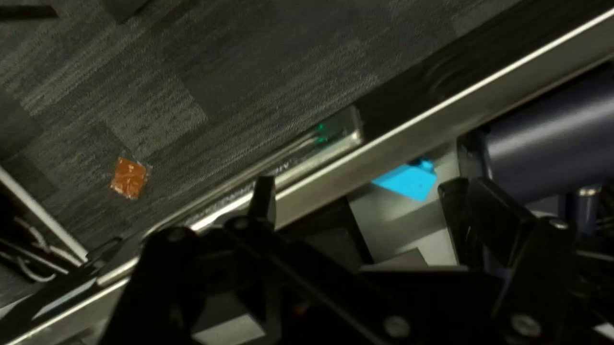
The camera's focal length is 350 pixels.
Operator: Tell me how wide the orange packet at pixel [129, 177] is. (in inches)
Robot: Roughly 4.6 inches
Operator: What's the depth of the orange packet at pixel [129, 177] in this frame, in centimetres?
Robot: Roughly 131.3 centimetres
